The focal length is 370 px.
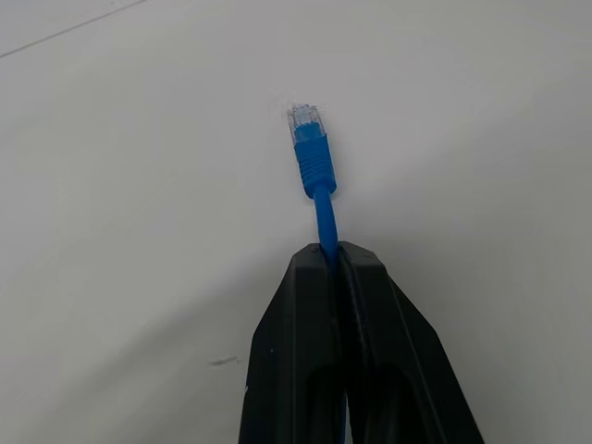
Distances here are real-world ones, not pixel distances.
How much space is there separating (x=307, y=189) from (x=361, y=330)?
0.05 metres

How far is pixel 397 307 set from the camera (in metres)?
0.07

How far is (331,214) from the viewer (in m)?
0.10

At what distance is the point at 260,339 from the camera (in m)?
0.07

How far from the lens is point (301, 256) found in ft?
0.27

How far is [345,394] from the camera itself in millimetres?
66

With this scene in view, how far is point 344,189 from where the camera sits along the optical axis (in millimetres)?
119

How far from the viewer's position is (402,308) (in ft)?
0.22

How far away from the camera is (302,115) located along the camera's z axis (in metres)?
0.13

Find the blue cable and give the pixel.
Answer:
(319, 199)

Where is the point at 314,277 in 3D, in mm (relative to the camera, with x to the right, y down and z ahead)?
(5, 10, 72)

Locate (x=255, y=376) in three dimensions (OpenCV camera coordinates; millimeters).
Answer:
(-6, 25, 61)
